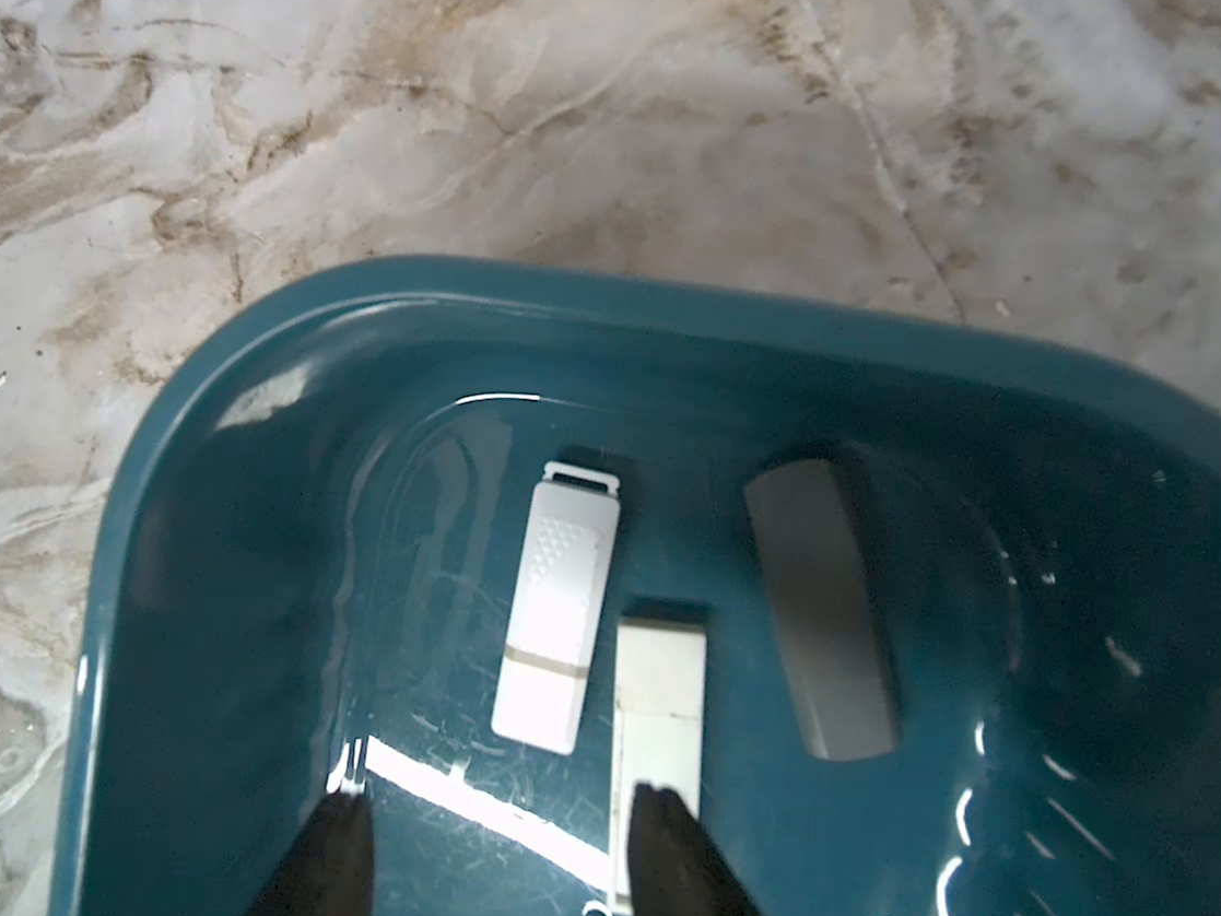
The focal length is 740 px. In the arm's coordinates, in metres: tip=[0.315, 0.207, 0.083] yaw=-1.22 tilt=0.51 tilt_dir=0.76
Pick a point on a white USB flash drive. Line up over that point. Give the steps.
White USB flash drive: pixel (573, 515)
Spot straight below the gripper: (569, 677)
Offset right in the image ≈ 0.001 m
Offset up in the image ≈ 0.031 m
Image right, in the arm's axes = (cos(yaw), sin(yaw)) = (cos(-1.22), sin(-1.22)) = (0.344, -0.939)
Image up, in the arm's axes = (-sin(yaw), cos(yaw)) = (0.939, 0.344)
Move = offset right × image right + offset up × image up = 0.001 × (0.344, -0.939) + 0.031 × (0.939, 0.344) = (0.029, 0.010) m
Target = tip + move = (0.315, 0.207) + (0.029, 0.010) = (0.344, 0.217) m
Distance to move = √(0.029² + 0.010²) = 0.031 m
Lined up to begin with (within 0.02 m)? 0.031 ≥ 0.02, so no
